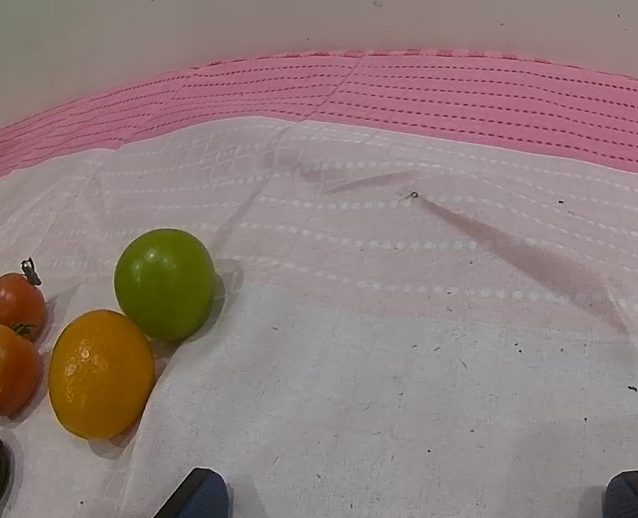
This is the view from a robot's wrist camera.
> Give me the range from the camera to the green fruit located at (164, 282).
135 millimeters
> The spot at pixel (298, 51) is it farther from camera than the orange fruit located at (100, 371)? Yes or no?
yes
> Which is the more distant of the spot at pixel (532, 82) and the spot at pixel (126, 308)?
the spot at pixel (532, 82)
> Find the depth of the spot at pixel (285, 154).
226 millimeters
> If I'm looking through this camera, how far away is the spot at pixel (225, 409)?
126 millimeters
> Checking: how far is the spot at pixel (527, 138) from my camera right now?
224 millimeters
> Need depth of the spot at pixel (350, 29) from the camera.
348 millimeters
